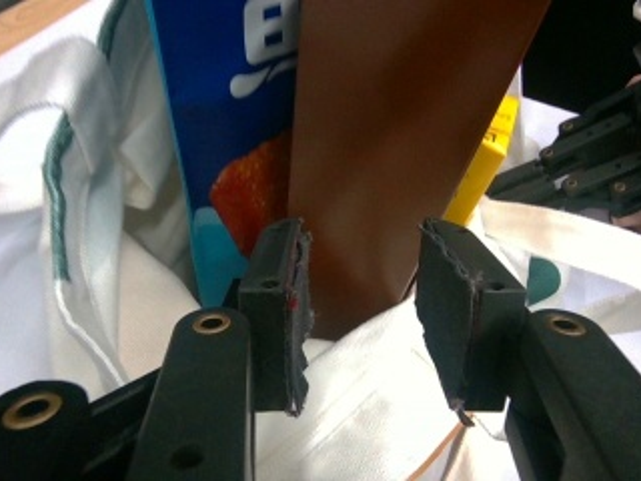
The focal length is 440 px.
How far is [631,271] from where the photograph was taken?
18.7 centimetres

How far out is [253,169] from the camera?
0.158 meters

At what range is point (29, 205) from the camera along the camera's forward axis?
9.11 inches

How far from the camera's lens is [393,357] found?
0.151 meters

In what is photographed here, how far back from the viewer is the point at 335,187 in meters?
0.132

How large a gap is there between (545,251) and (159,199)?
17.7cm

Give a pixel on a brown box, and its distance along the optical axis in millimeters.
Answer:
[399, 129], 112 millimeters

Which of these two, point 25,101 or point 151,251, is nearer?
point 25,101

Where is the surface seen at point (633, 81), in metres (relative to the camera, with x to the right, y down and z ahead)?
(0.184, -0.094, 0.252)

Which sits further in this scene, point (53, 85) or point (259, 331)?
point (53, 85)

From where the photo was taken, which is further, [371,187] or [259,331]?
[371,187]

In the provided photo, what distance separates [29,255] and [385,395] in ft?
0.676

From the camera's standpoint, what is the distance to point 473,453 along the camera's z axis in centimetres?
19.9

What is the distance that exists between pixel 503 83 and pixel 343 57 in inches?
1.45

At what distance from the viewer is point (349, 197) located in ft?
0.436

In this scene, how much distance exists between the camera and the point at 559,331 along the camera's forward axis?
6.8 cm

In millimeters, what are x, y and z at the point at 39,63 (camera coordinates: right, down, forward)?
(-77, -48, 118)

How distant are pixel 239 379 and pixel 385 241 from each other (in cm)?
9.1
